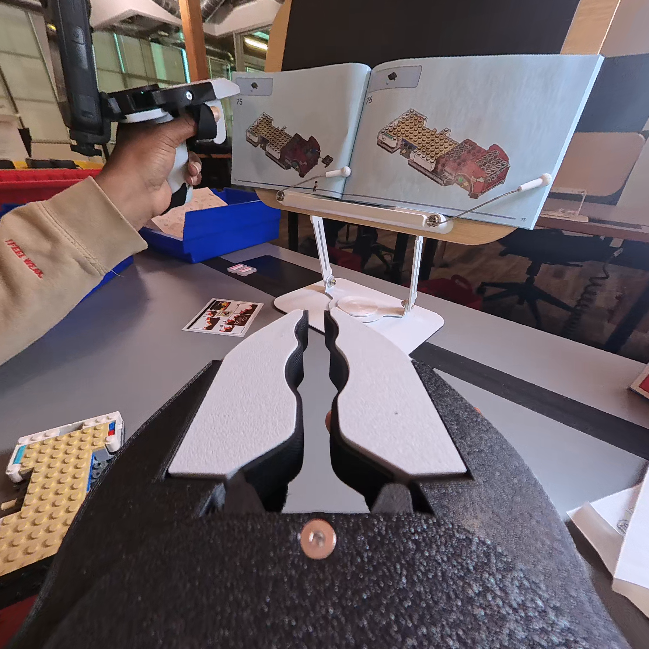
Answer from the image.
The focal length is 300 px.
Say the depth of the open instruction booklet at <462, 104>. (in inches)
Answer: 10.7 inches
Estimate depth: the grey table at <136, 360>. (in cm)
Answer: 32.9 centimetres
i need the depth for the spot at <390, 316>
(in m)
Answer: 0.442 metres
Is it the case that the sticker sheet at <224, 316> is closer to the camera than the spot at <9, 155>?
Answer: yep
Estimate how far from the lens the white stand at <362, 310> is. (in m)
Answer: 0.438 metres
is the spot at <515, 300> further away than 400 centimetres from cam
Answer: nope
